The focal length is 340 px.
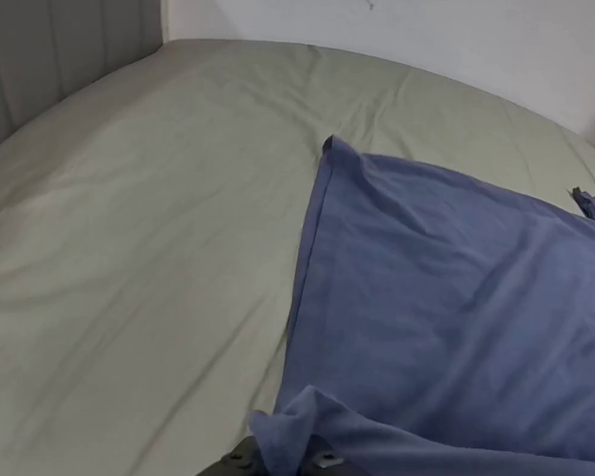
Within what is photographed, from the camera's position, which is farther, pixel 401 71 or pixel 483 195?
pixel 401 71

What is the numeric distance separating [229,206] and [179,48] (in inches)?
30.03

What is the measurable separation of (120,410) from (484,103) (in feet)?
3.137

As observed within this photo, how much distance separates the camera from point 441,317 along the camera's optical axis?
9.58 inches

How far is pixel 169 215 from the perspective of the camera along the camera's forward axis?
0.299 m

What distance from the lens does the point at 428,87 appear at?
2.437ft

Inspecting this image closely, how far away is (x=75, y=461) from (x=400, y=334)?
228 millimetres

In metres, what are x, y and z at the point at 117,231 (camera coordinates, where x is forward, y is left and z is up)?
(0.278, 0.159, 0.010)

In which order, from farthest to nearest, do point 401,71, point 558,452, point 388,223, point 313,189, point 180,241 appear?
point 401,71 > point 313,189 > point 388,223 > point 180,241 > point 558,452

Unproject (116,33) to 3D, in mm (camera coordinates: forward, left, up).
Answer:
(658, 414, 508)

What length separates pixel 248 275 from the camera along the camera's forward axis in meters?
0.255

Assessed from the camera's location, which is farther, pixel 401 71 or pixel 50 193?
pixel 401 71

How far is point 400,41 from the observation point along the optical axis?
2.893 ft

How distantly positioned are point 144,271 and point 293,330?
0.125 meters

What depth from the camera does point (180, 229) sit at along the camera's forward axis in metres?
0.286

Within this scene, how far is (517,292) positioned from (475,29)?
2.961ft

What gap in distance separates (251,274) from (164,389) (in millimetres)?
108

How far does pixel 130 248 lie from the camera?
26.4cm

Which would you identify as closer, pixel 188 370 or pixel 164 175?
pixel 188 370

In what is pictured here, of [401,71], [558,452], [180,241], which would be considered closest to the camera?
[558,452]

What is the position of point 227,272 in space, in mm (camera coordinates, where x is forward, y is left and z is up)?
(256, 54, -26)

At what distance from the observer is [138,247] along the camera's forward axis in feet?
0.873

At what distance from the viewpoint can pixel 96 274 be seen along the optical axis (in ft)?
0.790
